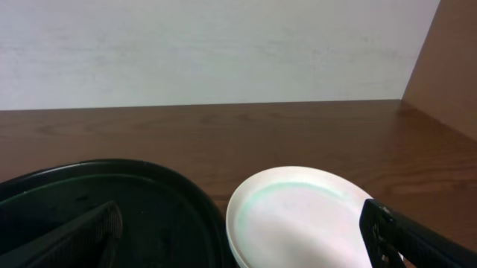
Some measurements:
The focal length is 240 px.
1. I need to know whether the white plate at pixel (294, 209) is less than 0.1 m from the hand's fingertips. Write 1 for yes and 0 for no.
0
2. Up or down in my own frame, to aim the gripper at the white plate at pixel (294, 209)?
down
